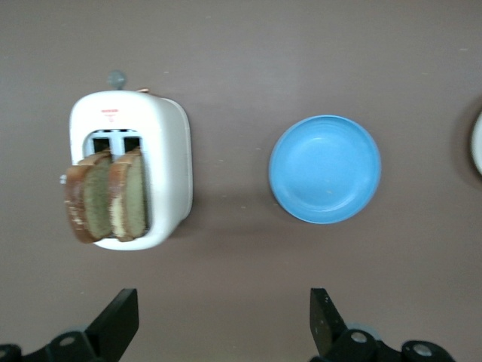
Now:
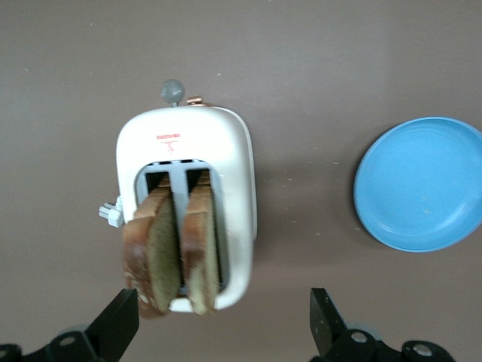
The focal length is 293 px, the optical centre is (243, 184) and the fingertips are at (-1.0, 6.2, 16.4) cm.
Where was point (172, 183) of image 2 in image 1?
[112, 147]
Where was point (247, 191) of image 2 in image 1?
[171, 157]
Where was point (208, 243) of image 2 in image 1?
[131, 187]
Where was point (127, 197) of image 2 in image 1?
[77, 156]
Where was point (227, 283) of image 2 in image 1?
[151, 226]
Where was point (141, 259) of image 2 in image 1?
[77, 191]
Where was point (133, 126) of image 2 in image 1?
[84, 102]
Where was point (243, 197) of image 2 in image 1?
[167, 160]
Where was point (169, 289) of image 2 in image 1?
[103, 225]
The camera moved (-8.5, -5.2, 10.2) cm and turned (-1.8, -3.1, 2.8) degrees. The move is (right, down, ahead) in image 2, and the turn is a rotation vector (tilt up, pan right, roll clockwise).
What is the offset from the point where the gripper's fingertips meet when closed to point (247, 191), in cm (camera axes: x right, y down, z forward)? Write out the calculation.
Match in image 1: (171, 157)
Lens distortion: small
With the camera's turn undone = (171, 157) rotated by (1.8, 3.1, -2.8) degrees = (186, 151)
Parallax in x = 186 - 247 = -61 px
Pixels from centre = 186 - 243 = -57 px
Depth = (focal length · move right - pixels from centre · move ahead) / parallax = (293 · (-8.5) - (-57) · 10.2) / (-61) = (-2490.5 - (-581.4)) / (-61) = -1909.1 / (-61) = 31.3 cm
Right of the camera = (x - centre x) · depth / focal length = (247 - 243) · 31.3 / 293 = 0.4 cm
Down from the camera = (y - centre y) · depth / focal length = (191 - 184) · 31.3 / 293 = 0.7 cm
From the fingertips = (right, down, depth) - fingertips = (0.4, 0.7, 31.3) - (-1.0, 6.2, 16.4) = (1.4, -5.5, 14.9) cm
Between the fingers? no
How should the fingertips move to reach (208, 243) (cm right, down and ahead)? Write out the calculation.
Match in image 1: (131, 187)
Lens distortion: small
With the camera's turn undone = (131, 187) rotated by (1.8, 3.1, -2.8) degrees = (149, 183)
Parallax in y = 183 - 243 = -60 px
Pixels from centre = 183 - 184 = -1 px
Depth = (focal length · move down - pixels from centre · move ahead) / parallax = (293 · (-5.2) - (-1) · 10.2) / (-60) = (-1523.6 - (-10.2)) / (-60) = -1513.4 / (-60) = 25.2 cm
Right of the camera = (x - centre x) · depth / focal length = (208 - 243) · 25.2 / 293 = -3.0 cm
Down from the camera = (y - centre y) · depth / focal length = (243 - 184) · 25.2 / 293 = 5.1 cm
From the fingertips = (right, down, depth) - fingertips = (-3.0, 5.1, 25.2) - (-1.0, 6.2, 16.4) = (-2.0, -1.1, 8.8) cm
Between the fingers? no
